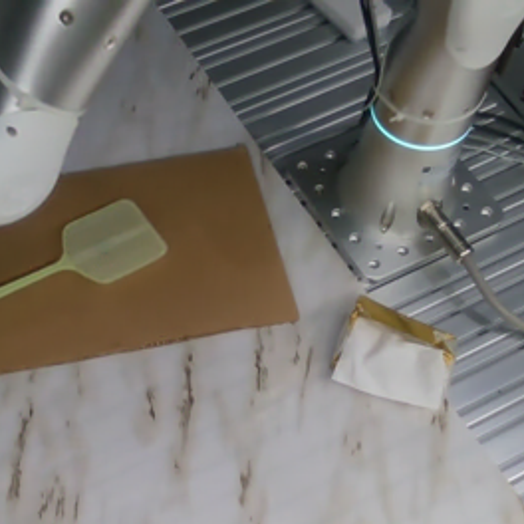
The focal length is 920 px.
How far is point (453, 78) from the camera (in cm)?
98.8
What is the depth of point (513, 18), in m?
0.94
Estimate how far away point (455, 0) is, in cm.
88.9
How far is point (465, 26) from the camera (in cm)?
90.9
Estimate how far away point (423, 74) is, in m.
0.99
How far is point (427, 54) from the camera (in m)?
0.97
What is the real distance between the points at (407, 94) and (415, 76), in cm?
2.7
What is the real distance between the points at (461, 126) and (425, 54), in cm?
12.9
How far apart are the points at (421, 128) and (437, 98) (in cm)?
4.9
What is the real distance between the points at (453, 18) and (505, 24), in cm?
6.7
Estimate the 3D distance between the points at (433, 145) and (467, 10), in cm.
21.3
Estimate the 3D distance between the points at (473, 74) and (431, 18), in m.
0.09
